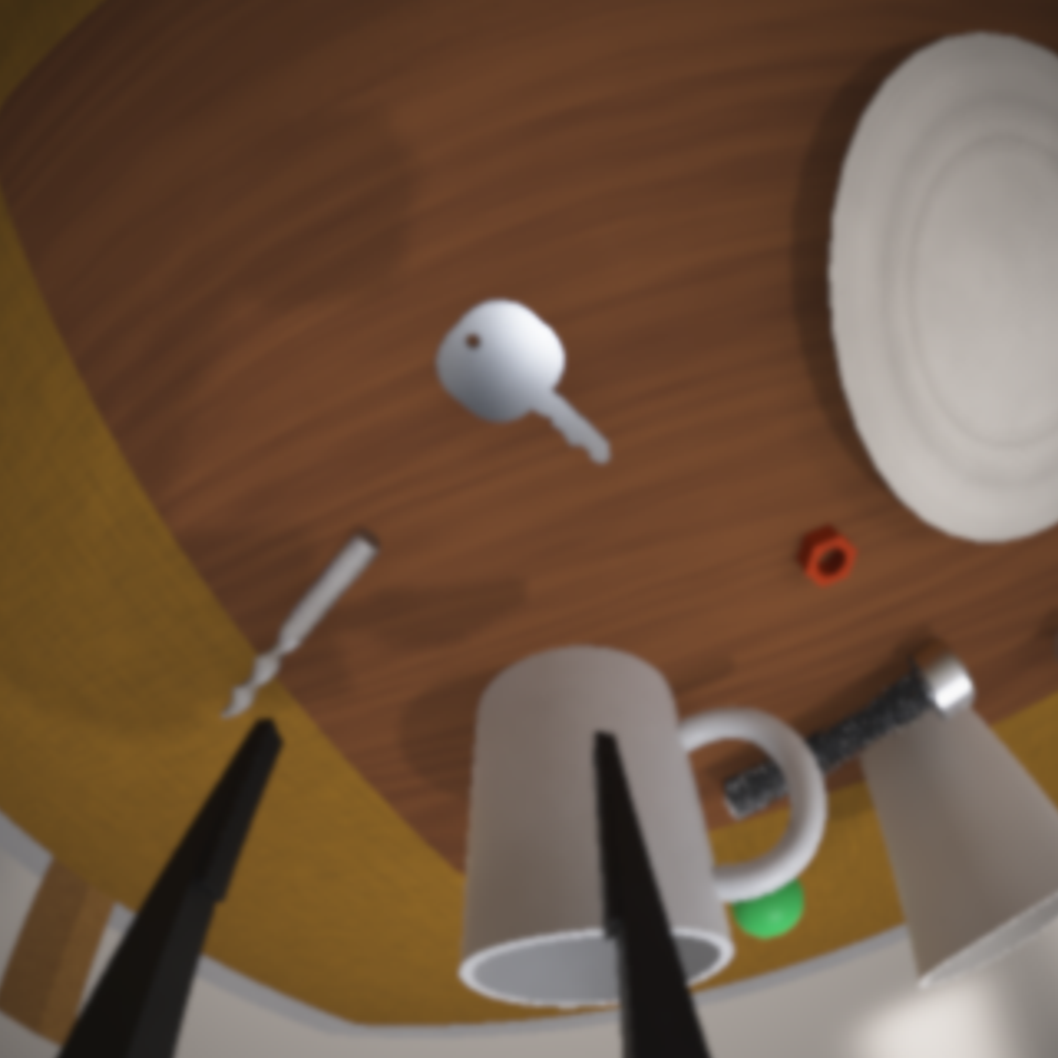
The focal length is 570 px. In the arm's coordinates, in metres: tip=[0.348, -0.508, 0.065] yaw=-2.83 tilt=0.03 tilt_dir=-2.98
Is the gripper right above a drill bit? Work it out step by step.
Drill bit: at (309, 613)
Where the gripper would land: (455, 578)
Error right in the image ≈ -0.046 m
Error up in the image ≈ -0.006 m
Image right, in the arm's axes = (cos(yaw), sin(yaw)) = (cos(-2.83), sin(-2.83)) = (-0.952, -0.307)
Image up, in the arm's axes = (-sin(yaw), cos(yaw)) = (0.307, -0.952)
Move = error right × image right + error up × image up = -0.046 × (-0.952, -0.307) + (-0.006) × (0.307, -0.952) = (0.042, 0.020) m
Target = tip + move = (0.348, -0.508) + (0.042, 0.020) = (0.390, -0.488) m
Distance to move = √(0.042² + 0.020²) = 0.047 m
Lined up (within 0.02 m)? 0.047 ≥ 0.02, so no
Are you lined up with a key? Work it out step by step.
Key: at (510, 371)
Where the gripper would land: (455, 578)
Error right in the image ≈ 0.018 m
Error up in the image ≈ 0.062 m
Image right, in the arm's axes = (cos(yaw), sin(yaw)) = (cos(-2.83), sin(-2.83)) = (-0.952, -0.307)
Image up, in the arm's axes = (-sin(yaw), cos(yaw)) = (0.307, -0.952)
Move = error right × image right + error up × image up = 0.018 × (-0.952, -0.307) + 0.062 × (0.307, -0.952) = (0.002, -0.065) m
Target = tip + move = (0.348, -0.508) + (0.002, -0.065) = (0.350, -0.573) m
Distance to move = √(0.002² + (-0.065)²) = 0.065 m
Lined up (within 0.02 m)? 0.065 ≥ 0.02, so no
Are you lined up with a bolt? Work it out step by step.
Bolt: at (894, 709)
Where the gripper would land: (455, 578)
Error right in the image ≈ 0.159 m
Error up in the image ≈ -0.048 m
Image right, in the arm's axes = (cos(yaw), sin(yaw)) = (cos(-2.83), sin(-2.83)) = (-0.952, -0.307)
Image up, in the arm's axes = (-sin(yaw), cos(yaw)) = (0.307, -0.952)
Move = error right × image right + error up × image up = 0.159 × (-0.952, -0.307) + (-0.048) × (0.307, -0.952) = (-0.166, -0.003) m
Target = tip + move = (0.348, -0.508) + (-0.166, -0.003) = (0.182, -0.511) m
Distance to move = √((-0.166)² + (-0.003)²) = 0.166 m
Lined up (within 0.02 m)? 0.166 ≥ 0.02, so no
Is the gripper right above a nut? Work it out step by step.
Nut: at (831, 563)
Where the gripper would land: (455, 578)
Error right in the image ≈ 0.119 m
Error up in the image ≈ 0.007 m
Image right, in the arm's axes = (cos(yaw), sin(yaw)) = (cos(-2.83), sin(-2.83)) = (-0.952, -0.307)
Image up, in the arm's axes = (-sin(yaw), cos(yaw)) = (0.307, -0.952)
Move = error right × image right + error up × image up = 0.119 × (-0.952, -0.307) + 0.007 × (0.307, -0.952) = (-0.111, -0.043) m
Target = tip + move = (0.348, -0.508) + (-0.111, -0.043) = (0.237, -0.551) m
Distance to move = √((-0.111)² + (-0.043)²) = 0.119 m
Lined up (within 0.02 m)? 0.119 ≥ 0.02, so no
